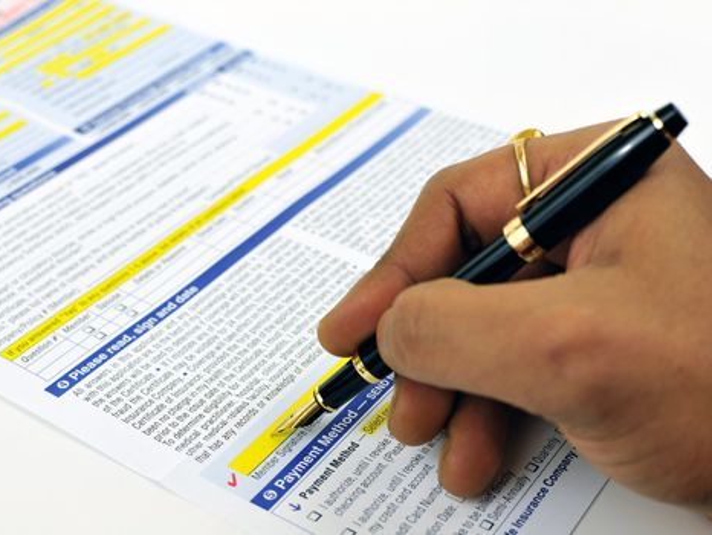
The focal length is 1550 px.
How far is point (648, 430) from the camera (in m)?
0.371
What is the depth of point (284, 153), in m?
0.552
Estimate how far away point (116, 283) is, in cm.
48.9
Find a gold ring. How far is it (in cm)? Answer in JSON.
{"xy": [523, 155], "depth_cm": 42.6}
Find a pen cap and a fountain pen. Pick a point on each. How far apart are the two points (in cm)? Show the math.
Pen cap: pixel (601, 178), depth ≈ 39.3 cm
Fountain pen: pixel (527, 233), depth ≈ 39.6 cm
Gap in the image plane ≈ 2.3 cm
Depth gap = 39.6 - 39.3 = 0.3 cm
Total distance = √(gap in the image plane² + depth gap²) = √(2.3² + 0.3²) = 2.3 cm
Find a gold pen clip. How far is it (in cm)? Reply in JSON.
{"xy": [581, 159], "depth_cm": 39.5}
